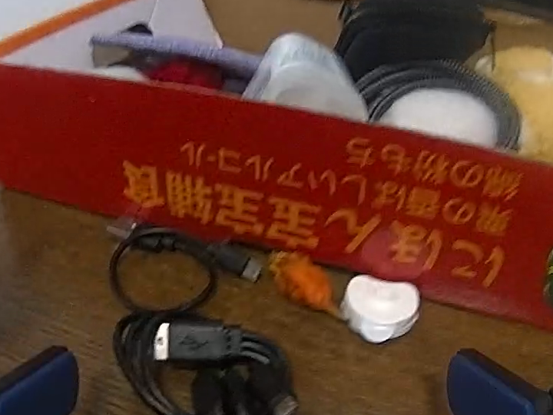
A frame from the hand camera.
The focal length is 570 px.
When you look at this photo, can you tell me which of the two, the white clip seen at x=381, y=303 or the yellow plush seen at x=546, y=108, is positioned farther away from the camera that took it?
Farther: the yellow plush
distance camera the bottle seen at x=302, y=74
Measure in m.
The depth is 0.225 meters.
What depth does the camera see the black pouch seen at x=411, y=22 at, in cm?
25.7 centimeters from the camera.
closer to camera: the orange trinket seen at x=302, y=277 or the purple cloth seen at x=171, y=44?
I'd say the orange trinket.
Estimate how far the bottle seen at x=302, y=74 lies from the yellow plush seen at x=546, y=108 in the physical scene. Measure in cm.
Roughly 12.7 centimeters.
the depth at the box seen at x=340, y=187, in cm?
20.1 centimeters from the camera.
